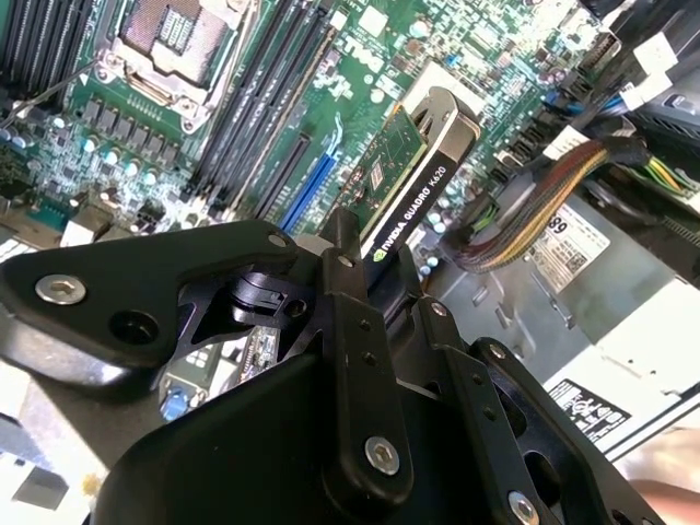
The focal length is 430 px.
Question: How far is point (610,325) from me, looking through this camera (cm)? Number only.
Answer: 19.5

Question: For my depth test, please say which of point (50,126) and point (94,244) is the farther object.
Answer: point (50,126)

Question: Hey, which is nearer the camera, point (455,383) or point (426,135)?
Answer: point (455,383)

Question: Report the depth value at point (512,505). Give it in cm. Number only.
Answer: 6.5

